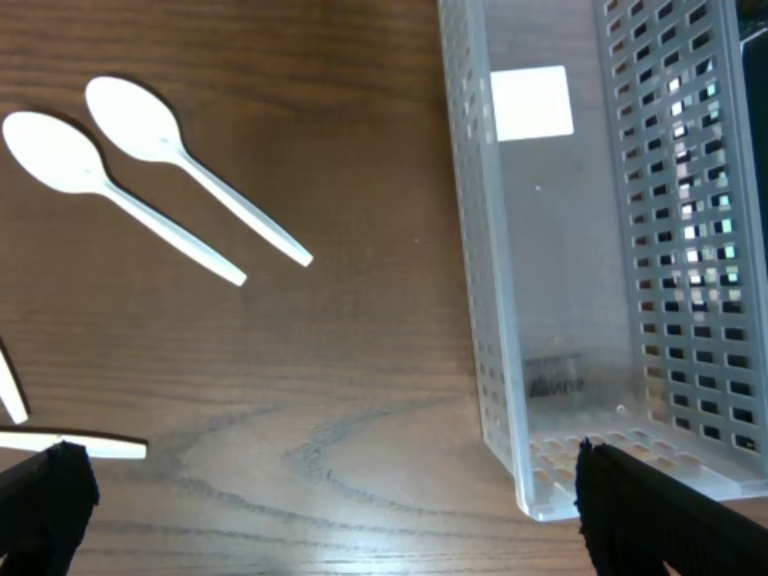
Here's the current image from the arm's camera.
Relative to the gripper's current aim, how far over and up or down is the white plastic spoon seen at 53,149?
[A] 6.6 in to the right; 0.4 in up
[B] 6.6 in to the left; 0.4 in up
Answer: B
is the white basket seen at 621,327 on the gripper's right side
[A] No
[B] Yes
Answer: B
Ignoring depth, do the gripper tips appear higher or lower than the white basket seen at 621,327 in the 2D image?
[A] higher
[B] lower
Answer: B
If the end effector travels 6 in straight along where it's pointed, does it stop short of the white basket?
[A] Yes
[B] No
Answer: A
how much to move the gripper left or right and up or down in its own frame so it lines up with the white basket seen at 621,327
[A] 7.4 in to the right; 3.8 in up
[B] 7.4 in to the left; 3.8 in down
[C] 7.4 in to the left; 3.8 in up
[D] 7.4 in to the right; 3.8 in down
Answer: D
